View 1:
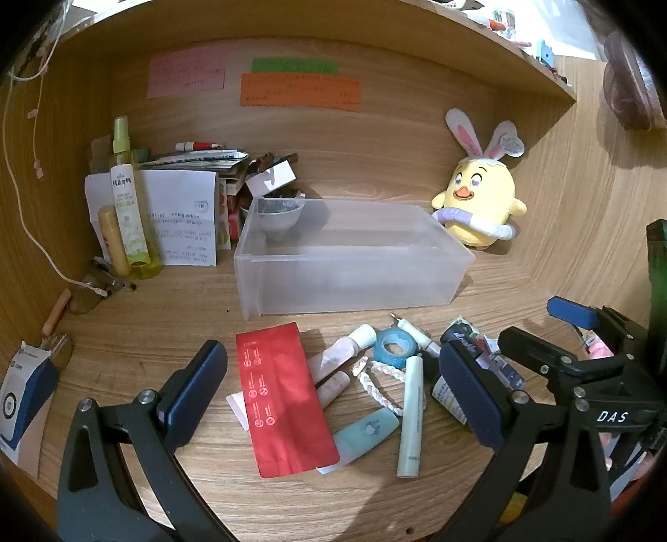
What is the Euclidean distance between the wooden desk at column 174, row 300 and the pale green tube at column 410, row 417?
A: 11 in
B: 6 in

A

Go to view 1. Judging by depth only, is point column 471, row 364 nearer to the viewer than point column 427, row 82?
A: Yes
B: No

A

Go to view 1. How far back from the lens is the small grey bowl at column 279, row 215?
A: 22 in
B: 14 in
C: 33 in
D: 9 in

B

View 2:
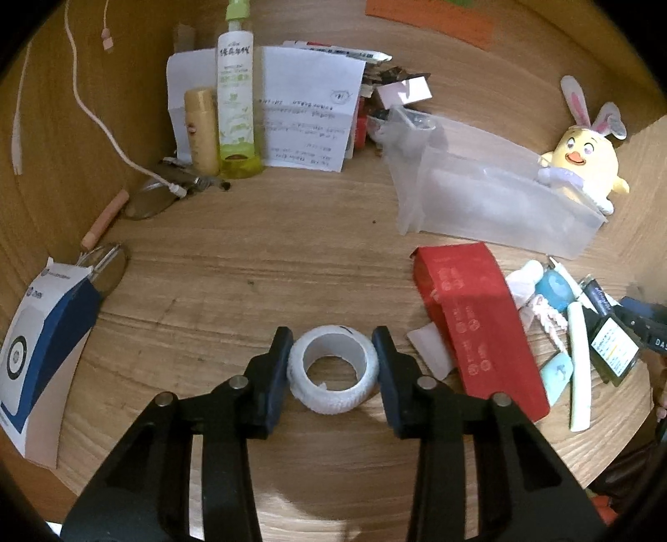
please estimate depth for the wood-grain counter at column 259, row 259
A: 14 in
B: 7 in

B

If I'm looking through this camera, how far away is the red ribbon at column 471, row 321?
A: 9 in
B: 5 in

B

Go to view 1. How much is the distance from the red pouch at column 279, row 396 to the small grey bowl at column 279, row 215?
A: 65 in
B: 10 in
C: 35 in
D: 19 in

B

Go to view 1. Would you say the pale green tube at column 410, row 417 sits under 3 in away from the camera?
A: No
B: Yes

A

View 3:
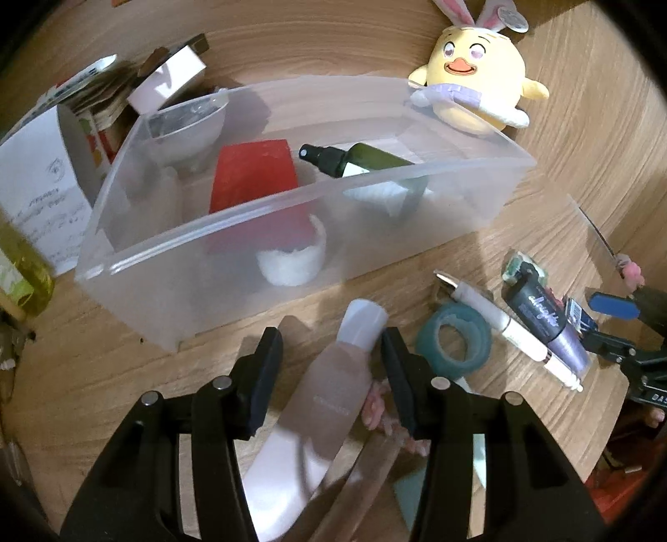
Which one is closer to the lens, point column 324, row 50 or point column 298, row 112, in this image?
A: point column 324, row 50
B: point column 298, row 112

B

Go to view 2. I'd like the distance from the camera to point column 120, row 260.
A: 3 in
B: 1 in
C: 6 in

C

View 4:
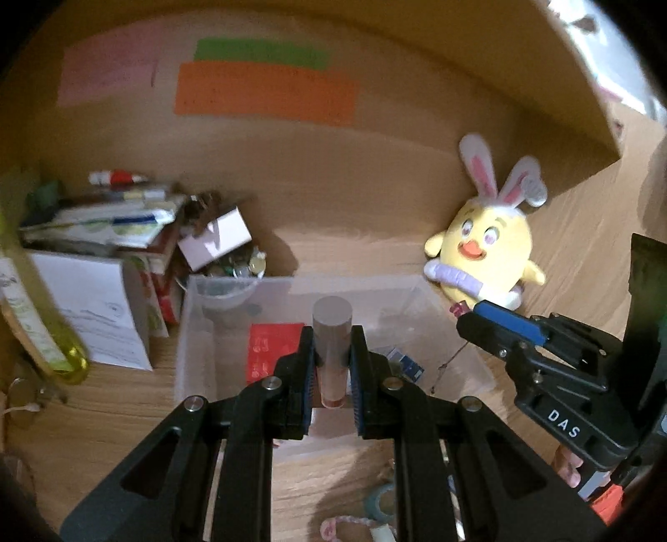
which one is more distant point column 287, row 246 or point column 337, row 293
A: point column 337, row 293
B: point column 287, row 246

B

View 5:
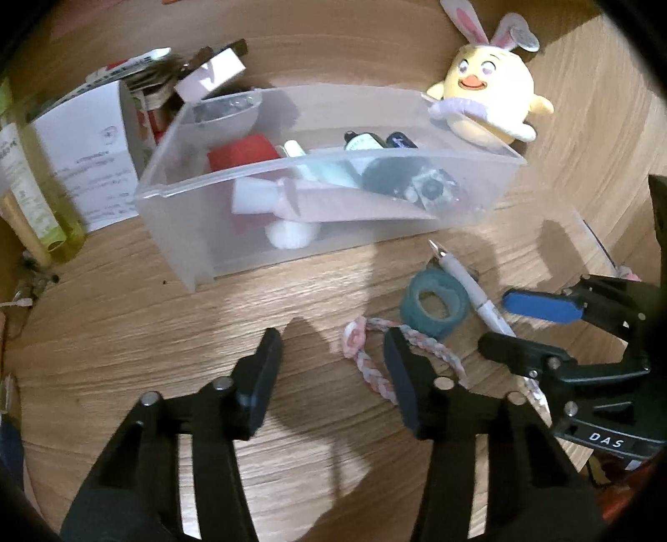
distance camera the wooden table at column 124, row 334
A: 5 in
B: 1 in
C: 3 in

A

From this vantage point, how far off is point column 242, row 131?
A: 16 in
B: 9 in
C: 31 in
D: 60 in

B

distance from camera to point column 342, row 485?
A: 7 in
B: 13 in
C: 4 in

C

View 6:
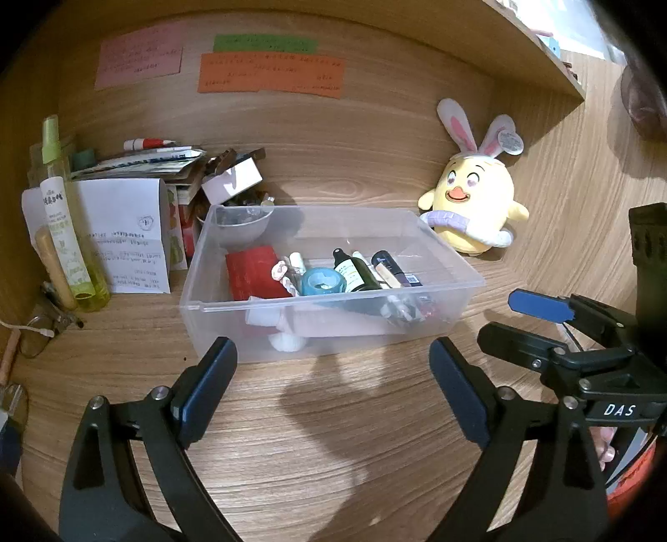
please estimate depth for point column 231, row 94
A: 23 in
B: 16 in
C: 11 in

C

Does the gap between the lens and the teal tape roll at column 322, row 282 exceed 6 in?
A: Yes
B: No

A

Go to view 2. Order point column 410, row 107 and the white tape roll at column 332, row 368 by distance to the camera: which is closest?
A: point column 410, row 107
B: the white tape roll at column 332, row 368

B

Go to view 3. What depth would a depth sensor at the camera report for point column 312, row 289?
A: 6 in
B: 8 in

A

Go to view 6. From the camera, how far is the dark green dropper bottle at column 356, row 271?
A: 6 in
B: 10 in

B

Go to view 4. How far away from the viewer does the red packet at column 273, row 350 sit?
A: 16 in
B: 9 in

B

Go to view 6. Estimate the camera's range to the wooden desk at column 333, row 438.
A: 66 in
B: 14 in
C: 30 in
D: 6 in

D

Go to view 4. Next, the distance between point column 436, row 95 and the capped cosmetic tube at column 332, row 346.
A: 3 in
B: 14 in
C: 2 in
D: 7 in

B

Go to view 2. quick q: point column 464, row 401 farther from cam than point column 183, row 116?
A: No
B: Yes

A

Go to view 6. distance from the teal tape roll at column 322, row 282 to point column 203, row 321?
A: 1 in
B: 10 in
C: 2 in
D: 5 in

D

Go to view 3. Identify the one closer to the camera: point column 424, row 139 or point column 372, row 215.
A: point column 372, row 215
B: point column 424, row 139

A

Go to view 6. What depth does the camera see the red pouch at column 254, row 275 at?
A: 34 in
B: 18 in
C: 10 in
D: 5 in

C

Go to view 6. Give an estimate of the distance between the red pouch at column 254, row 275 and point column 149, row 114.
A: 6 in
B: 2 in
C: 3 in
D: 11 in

D

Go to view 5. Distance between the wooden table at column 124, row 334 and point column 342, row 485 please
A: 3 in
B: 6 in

B

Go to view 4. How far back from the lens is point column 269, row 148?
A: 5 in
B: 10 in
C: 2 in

B

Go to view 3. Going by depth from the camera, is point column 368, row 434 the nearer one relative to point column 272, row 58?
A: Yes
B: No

A

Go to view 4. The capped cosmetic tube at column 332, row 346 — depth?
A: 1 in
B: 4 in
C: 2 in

B

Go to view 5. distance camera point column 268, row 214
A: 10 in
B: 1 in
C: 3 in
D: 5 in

D

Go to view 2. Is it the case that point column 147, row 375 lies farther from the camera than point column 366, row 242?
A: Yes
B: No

B

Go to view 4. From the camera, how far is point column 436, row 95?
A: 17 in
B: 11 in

B

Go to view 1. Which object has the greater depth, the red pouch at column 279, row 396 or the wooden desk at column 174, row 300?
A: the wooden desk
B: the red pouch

A

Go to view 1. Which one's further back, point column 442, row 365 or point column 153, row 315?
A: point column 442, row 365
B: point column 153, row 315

B

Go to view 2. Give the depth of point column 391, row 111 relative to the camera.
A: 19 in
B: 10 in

B

